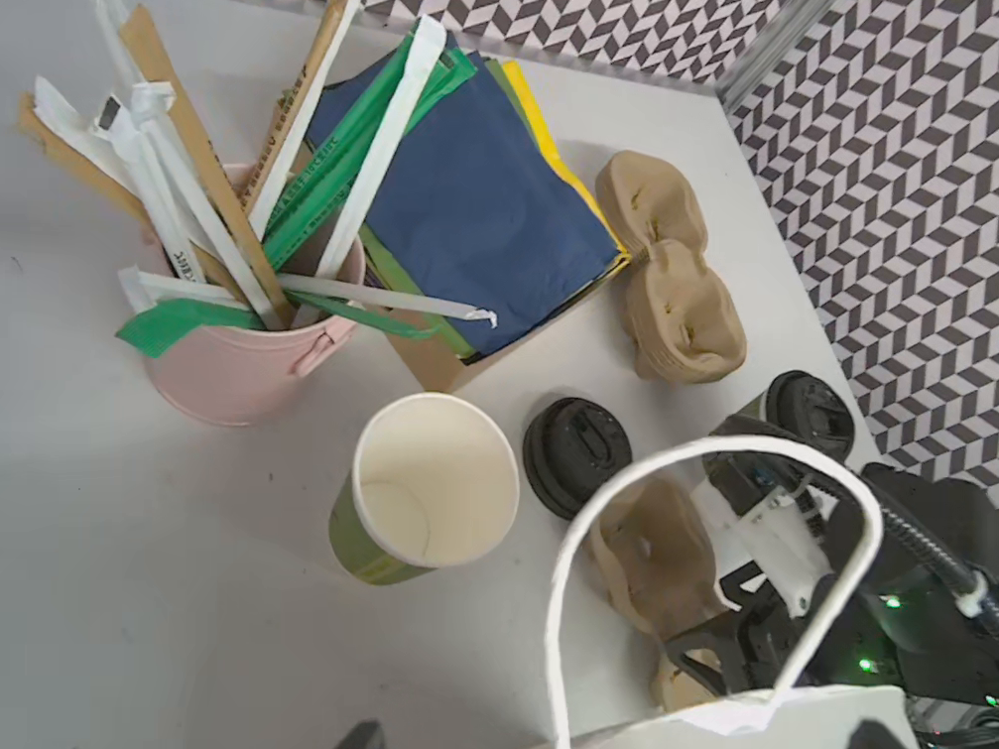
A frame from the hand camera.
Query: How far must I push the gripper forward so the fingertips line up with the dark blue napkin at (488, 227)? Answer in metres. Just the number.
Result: 0.408
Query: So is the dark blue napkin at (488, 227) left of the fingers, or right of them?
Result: left
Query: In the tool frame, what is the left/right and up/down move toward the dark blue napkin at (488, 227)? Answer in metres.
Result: 0.074 to the left / 0.048 down
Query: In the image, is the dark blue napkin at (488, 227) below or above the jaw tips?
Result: above
